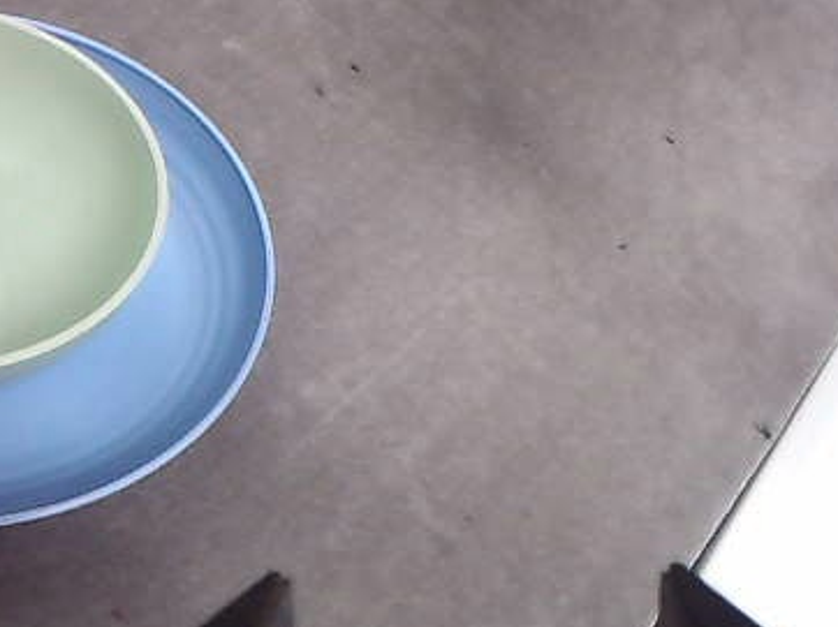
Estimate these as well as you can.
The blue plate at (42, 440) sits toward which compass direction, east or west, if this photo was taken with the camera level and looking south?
East

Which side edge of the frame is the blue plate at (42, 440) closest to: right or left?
Left

